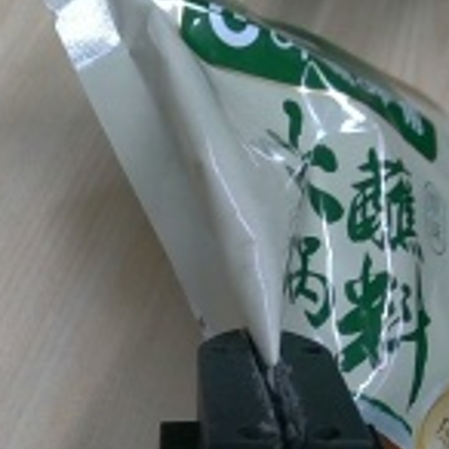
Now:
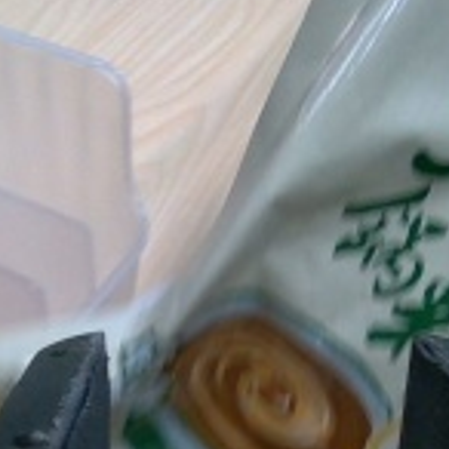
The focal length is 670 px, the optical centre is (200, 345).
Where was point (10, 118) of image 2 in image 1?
out of view
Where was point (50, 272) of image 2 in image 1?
out of view
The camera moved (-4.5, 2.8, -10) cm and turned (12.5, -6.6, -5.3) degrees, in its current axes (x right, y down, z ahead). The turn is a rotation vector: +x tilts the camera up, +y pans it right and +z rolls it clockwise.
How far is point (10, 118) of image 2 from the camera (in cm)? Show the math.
Same point in image 1: out of view, so can't triangulate
Depth by eye: about 22.2 cm
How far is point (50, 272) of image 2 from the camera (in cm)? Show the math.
Same point in image 1: out of view, so can't triangulate
Depth by eye: about 21.2 cm
